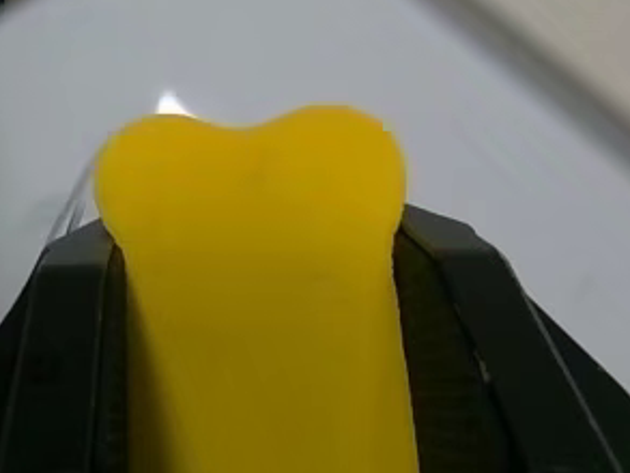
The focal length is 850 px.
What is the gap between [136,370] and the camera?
86mm

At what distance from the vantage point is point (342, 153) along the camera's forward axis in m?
0.097

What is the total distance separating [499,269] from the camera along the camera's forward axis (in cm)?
8.6

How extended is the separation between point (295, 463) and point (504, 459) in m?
0.024

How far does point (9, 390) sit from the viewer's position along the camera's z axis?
6.7 cm

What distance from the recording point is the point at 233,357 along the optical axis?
0.288ft

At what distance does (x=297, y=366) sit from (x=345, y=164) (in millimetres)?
23

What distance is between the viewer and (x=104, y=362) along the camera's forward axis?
0.240ft

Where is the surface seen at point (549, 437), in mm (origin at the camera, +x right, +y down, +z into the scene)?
(17, 15, 68)

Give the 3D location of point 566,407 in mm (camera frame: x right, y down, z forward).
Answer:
(19, 13, 71)

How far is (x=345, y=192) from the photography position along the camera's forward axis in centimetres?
9.6

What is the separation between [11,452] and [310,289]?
0.038 m

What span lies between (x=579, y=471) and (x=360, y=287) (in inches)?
1.24

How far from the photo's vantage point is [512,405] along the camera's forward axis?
0.069m

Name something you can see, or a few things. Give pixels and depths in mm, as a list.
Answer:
- eraser (274,362): 88 mm
